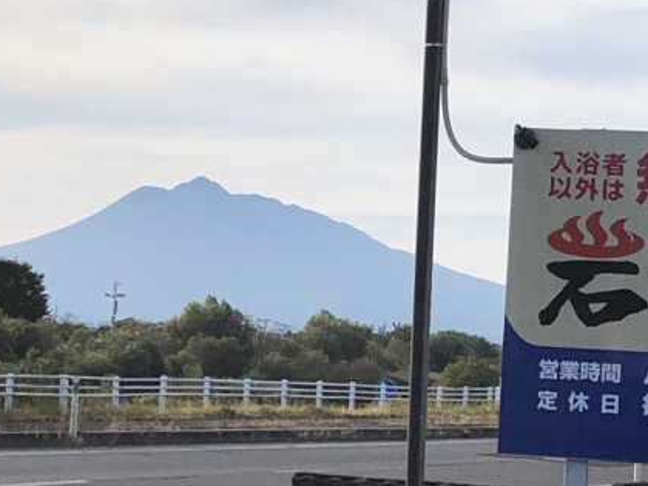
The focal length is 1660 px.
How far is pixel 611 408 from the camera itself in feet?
25.7

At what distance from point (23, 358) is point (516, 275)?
65.2 m

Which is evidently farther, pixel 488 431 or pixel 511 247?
pixel 488 431

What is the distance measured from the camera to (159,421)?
33.4 meters

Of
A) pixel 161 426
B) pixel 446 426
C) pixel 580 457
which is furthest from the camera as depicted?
pixel 446 426

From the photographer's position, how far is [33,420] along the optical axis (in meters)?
30.3

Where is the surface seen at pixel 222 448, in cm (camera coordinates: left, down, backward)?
(175, 357, -2895)

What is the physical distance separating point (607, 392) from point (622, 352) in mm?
207

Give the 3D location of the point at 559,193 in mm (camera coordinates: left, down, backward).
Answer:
(-1144, -240, -8016)

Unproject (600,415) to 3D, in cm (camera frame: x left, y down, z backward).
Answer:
(-132, 82, -786)

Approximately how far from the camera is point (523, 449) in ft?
26.0

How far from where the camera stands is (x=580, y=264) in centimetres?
796

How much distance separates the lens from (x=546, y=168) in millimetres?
8049

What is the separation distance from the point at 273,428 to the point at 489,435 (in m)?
8.28

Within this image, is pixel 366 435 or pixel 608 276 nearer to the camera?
pixel 608 276

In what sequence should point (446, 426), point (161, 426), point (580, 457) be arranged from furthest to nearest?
point (446, 426), point (161, 426), point (580, 457)

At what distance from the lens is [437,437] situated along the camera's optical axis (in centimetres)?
3841

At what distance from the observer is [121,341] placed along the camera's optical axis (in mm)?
79699

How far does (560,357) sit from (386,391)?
41.1 m

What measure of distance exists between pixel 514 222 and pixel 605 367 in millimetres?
837

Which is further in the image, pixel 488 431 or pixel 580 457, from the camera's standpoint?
pixel 488 431

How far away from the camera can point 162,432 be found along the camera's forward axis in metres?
30.1

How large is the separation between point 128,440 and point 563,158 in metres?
22.1
